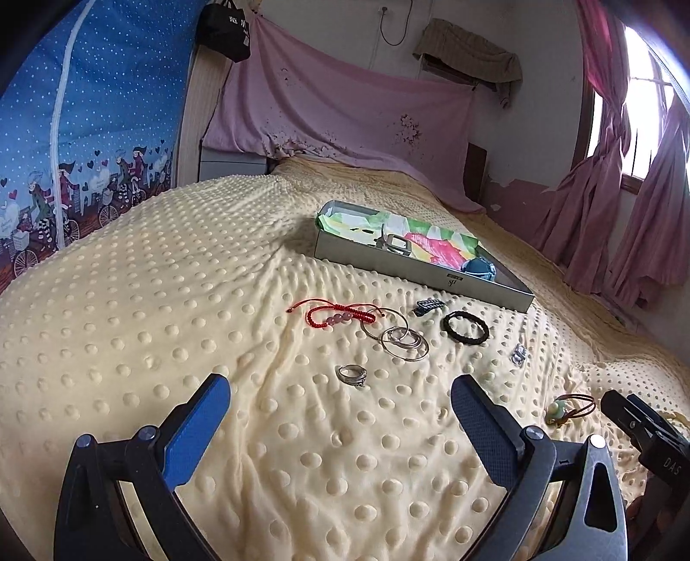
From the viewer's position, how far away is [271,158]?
50.23 inches

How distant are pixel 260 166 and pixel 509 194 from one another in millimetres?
1575

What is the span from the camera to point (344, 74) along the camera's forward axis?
4.310ft

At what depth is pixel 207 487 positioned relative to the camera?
98mm

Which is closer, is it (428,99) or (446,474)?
(446,474)

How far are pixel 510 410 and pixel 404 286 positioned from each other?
0.188 m

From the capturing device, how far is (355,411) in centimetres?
15.7

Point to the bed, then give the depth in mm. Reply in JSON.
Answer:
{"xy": [130, 302], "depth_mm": 163}

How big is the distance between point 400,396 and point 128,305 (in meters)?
0.219

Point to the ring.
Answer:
(352, 374)

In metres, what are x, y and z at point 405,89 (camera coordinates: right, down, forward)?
(0.450, -1.479, 1.379)

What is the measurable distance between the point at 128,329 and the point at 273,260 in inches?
6.75

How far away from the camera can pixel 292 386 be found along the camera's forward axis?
0.164m

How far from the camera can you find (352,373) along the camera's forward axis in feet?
0.619

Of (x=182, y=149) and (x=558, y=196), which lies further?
(x=182, y=149)

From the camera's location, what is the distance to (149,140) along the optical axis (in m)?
0.681

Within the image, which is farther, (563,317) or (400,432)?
(563,317)

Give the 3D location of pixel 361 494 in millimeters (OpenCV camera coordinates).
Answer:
(11, 103, 114)

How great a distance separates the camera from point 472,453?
0.136 metres
